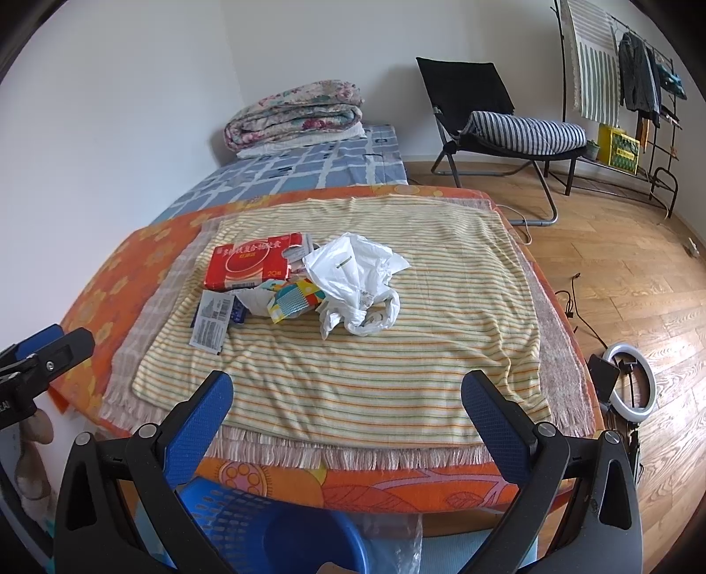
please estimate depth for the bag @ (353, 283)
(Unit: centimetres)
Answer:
approx. 27.1 centimetres
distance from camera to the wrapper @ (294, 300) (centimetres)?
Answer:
approx. 29.6 centimetres
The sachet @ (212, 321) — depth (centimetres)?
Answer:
approx. 32.0 centimetres
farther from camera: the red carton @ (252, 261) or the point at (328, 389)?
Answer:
the red carton @ (252, 261)
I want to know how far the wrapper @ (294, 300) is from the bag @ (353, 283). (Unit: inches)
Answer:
approx. 2.8 inches
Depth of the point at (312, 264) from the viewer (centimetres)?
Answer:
approx. 23.9 centimetres
